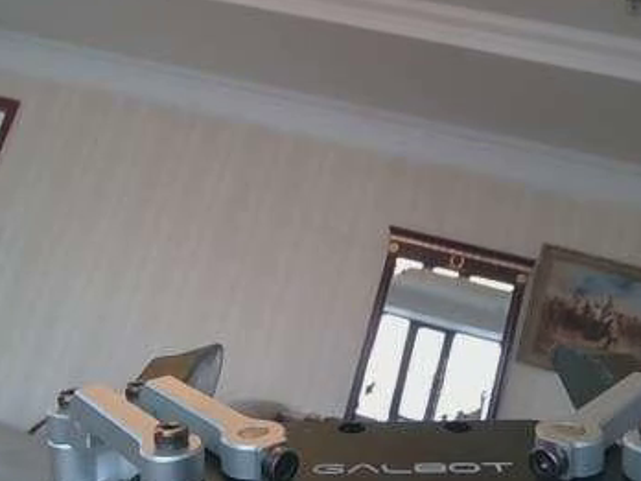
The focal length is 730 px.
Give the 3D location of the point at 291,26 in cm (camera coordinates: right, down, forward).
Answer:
(-12.0, -91.1, 305.0)

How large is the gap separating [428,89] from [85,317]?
82.42 inches

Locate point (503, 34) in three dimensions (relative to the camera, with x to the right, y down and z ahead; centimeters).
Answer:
(71.9, -80.9, 277.5)

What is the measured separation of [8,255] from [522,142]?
2.761m

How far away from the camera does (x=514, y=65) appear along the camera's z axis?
2831 mm

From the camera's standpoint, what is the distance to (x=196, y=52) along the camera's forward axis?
142.99 inches

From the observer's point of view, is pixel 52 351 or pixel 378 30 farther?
pixel 52 351

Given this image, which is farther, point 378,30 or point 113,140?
point 113,140

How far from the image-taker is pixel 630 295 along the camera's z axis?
3.392 meters

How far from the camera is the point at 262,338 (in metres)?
3.663

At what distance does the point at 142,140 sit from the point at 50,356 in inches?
47.84

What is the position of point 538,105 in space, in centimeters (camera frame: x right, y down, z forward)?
(95.8, -59.1, 311.9)

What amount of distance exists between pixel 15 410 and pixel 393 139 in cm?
235.2

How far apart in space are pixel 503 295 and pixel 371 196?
0.820 metres

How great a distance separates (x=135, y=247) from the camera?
386.6 cm

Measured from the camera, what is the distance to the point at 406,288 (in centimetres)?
358.0

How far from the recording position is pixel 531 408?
3335 millimetres

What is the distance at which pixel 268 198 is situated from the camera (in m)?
3.790

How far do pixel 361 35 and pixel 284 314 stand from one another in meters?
1.442

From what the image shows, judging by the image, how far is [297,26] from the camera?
119.41 inches
